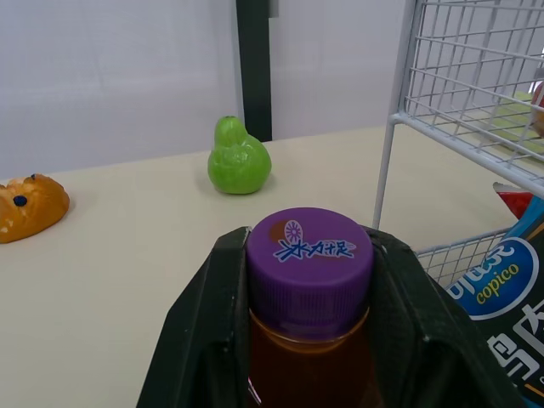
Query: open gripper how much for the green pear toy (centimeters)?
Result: 7.0 centimeters
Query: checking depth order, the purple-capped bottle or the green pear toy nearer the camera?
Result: the purple-capped bottle
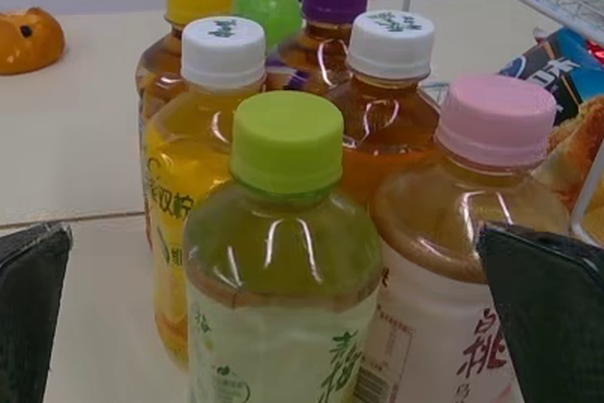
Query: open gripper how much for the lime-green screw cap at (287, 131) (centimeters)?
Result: 2.8 centimeters
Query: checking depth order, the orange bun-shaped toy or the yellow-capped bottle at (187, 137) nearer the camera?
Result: the yellow-capped bottle
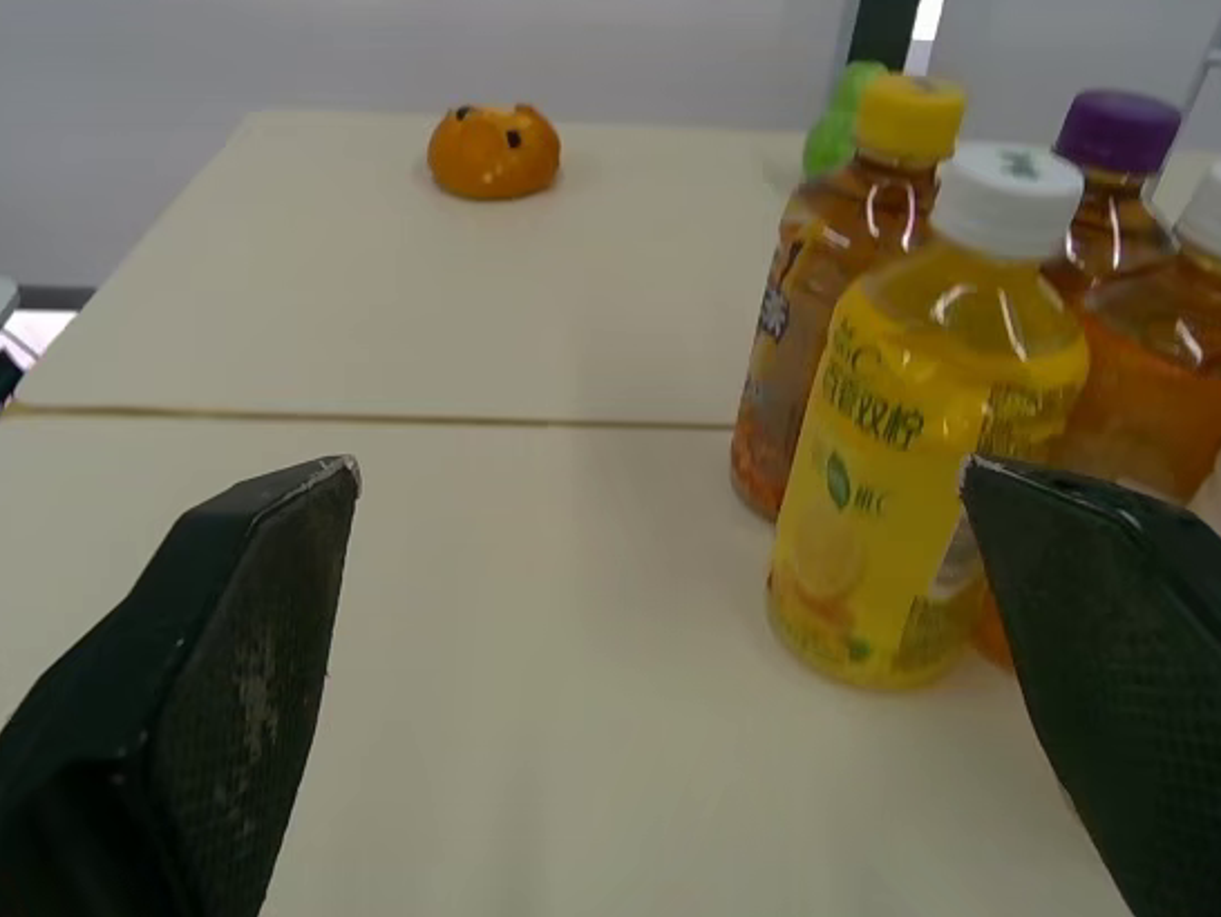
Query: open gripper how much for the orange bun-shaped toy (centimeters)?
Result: 5.6 centimeters
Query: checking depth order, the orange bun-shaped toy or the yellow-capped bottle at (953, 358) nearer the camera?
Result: the yellow-capped bottle
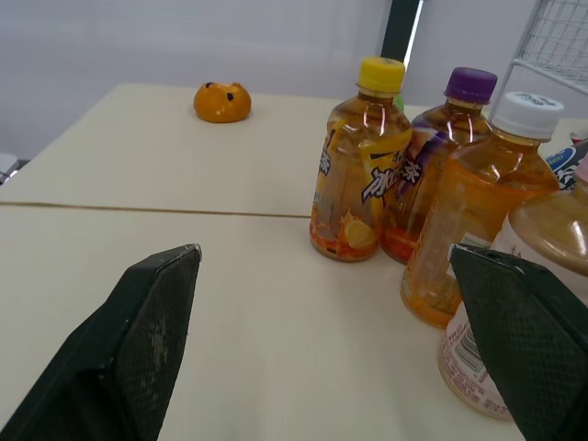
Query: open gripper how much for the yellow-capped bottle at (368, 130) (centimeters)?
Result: 5.5 centimeters
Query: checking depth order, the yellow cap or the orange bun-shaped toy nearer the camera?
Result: the yellow cap
